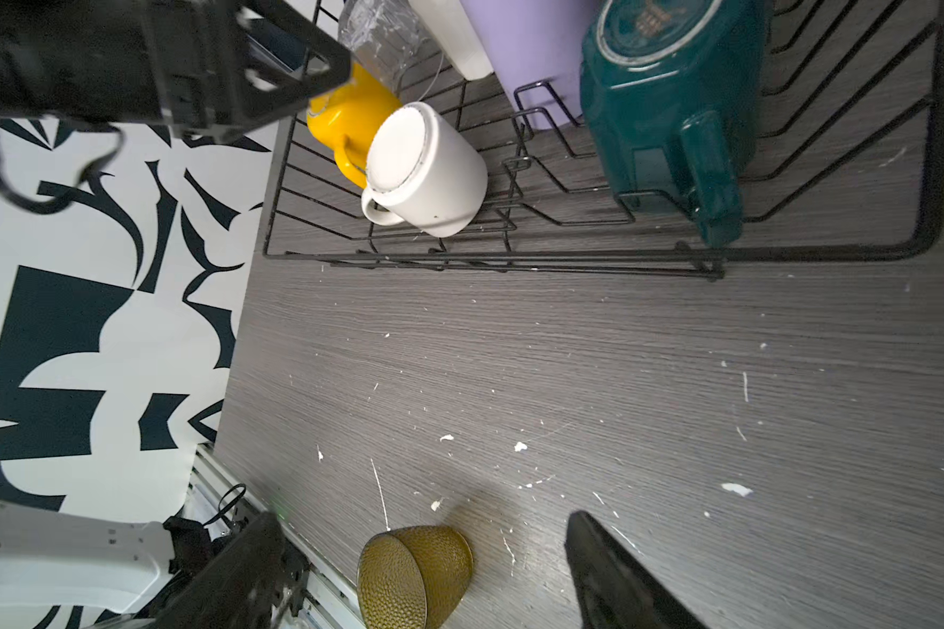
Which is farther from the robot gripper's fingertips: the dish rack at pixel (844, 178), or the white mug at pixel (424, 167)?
dish rack
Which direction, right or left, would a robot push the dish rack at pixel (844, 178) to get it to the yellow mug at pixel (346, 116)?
left
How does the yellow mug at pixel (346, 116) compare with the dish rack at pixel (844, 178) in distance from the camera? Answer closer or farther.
farther
